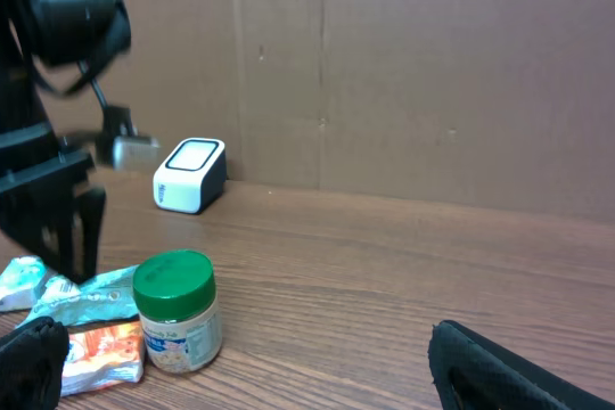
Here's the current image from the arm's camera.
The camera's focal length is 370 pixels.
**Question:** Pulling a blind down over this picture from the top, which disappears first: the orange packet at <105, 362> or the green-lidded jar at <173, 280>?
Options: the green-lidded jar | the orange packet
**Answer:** the green-lidded jar

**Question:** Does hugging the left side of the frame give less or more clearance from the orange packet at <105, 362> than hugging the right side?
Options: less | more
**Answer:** less

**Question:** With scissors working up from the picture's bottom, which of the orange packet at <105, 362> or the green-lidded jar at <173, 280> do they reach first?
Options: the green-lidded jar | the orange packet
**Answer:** the orange packet

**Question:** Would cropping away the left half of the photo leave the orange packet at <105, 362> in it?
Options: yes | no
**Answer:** no

